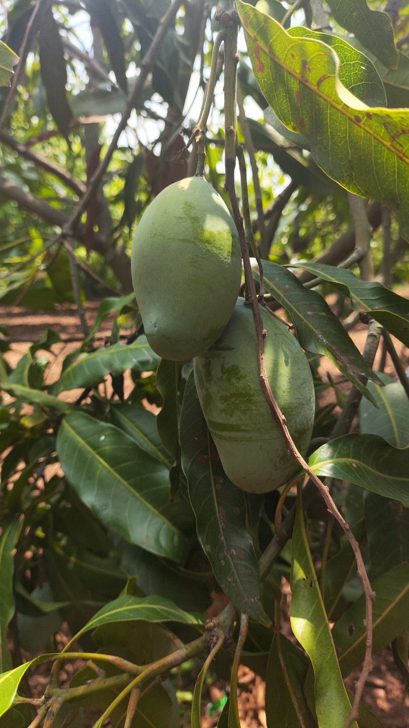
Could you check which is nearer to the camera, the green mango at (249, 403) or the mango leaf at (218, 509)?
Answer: The green mango.
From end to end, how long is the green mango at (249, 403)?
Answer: 4.5 inches.
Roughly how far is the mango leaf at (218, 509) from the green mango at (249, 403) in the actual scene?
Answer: 4.0 inches.
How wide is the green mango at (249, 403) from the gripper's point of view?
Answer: 2.6 inches.
